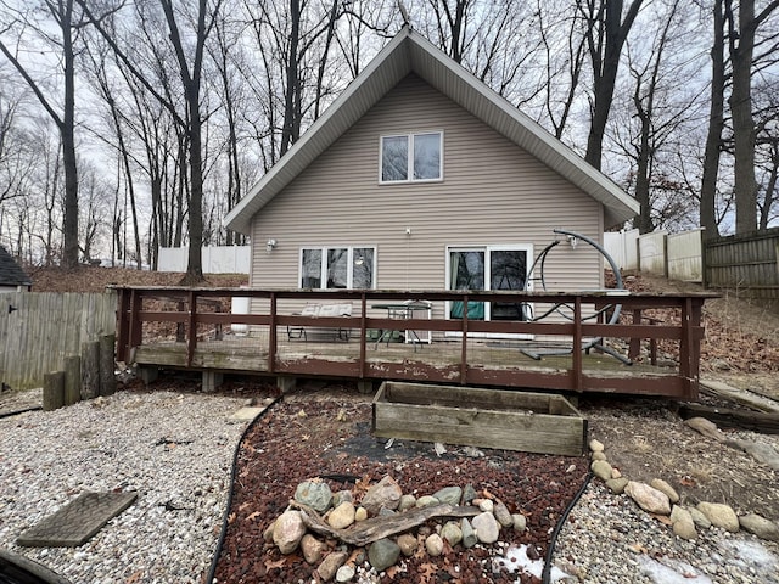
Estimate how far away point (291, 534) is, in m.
2.058
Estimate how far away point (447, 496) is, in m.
2.379
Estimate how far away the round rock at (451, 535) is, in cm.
206.8
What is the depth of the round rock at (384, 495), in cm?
235.5
